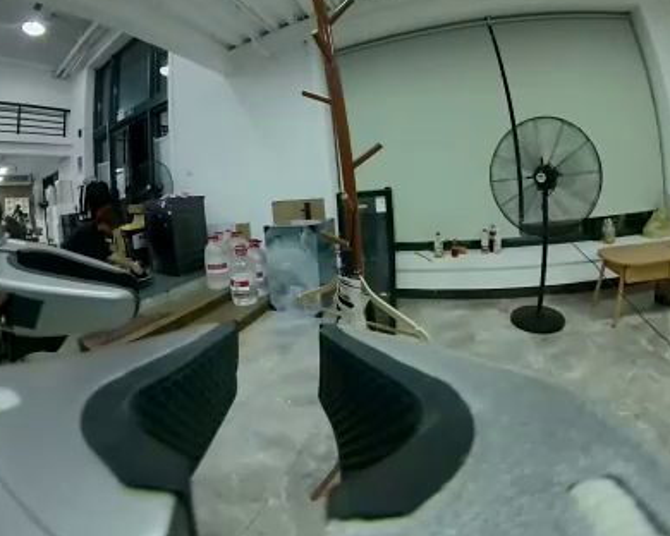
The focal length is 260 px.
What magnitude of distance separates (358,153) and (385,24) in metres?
1.271

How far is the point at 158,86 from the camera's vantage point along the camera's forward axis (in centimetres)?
297.1

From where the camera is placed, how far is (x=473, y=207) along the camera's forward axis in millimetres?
2287

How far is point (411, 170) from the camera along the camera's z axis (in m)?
2.346

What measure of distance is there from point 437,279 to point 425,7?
7.946 feet

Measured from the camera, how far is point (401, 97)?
2.138 m

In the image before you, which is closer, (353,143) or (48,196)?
(353,143)

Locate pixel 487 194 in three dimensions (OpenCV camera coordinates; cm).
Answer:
(139.6, -58.6, 221.5)

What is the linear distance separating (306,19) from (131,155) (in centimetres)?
401.0

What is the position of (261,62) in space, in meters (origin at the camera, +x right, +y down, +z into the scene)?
(-0.723, -2.217, 2.168)

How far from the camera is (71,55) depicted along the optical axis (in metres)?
2.653

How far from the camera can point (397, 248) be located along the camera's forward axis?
2616mm

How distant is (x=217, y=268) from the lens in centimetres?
227.9

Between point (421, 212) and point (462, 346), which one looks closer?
point (462, 346)

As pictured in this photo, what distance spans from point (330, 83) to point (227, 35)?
257.6 cm

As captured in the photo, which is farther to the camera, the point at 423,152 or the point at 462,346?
the point at 423,152

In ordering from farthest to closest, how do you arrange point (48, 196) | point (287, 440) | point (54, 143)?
point (48, 196) → point (54, 143) → point (287, 440)

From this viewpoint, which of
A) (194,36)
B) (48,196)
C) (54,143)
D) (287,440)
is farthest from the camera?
(48,196)

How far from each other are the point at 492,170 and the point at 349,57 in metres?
1.772

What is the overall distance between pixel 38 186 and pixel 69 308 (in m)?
8.014

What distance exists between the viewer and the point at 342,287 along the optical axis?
2.190 feet

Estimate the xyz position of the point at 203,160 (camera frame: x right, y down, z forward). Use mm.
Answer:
(-1626, -1301, 2754)

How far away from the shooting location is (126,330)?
148.7 cm
